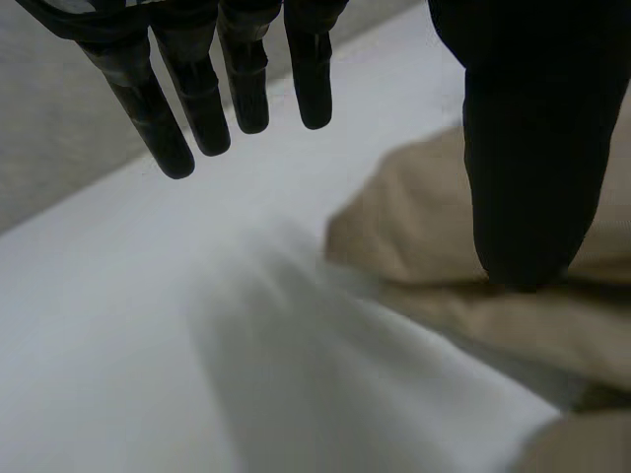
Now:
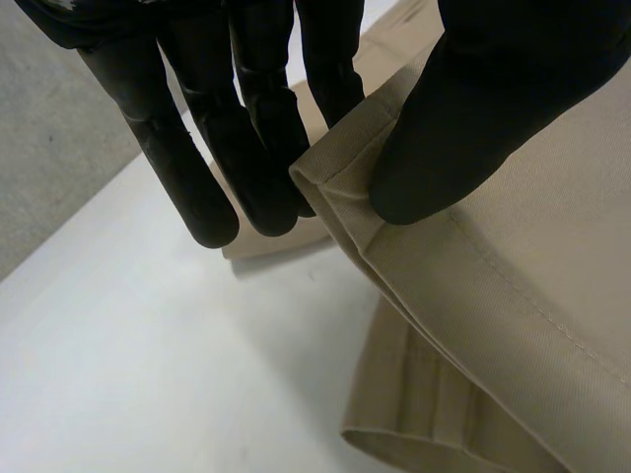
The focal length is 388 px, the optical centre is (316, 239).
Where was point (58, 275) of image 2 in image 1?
[14, 271]
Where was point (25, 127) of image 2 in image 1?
[26, 96]
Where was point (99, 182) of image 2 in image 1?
[96, 173]
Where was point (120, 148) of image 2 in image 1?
[129, 141]
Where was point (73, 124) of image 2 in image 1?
[82, 104]
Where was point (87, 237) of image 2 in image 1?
[62, 233]
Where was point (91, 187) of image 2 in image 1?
[85, 177]
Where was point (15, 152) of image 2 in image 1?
[8, 120]
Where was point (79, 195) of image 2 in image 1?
[70, 183]
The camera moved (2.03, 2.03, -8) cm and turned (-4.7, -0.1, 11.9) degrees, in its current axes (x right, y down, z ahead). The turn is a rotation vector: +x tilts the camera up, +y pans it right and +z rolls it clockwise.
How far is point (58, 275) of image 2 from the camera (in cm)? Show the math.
In image 1: (14, 271)
Lens distortion: small
Without the rotation = (14, 271) rotated by (4.7, 0.1, -11.9) degrees = (28, 300)
Parallax in x = 28 − 58 = -30 px
Pixels from centre = 28 − 316 = -288 px
Depth = (focal length × move right − pixels from centre × move ahead) / parallax = (388 × 2.03 − (-288) × (-8)) / (-30) = (787.64 − 2304) / (-30) = -1516.36 / (-30) = 50.5 cm
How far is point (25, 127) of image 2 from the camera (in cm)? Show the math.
In image 1: (26, 96)
Lens distortion: small
Without the rotation = (26, 96) rotated by (4.7, 0.1, -11.9) degrees = (-8, 125)
Parallax in x = -8 − 25 = -33 px
Pixels from centre = -8 − 316 = -324 px
Depth = (focal length × move right − pixels from centre × move ahead) / parallax = (388 × 2.03 − (-324) × (-8)) / (-33) = (787.64 − 2592) / (-33) = -1804.36 / (-33) = 54.7 cm
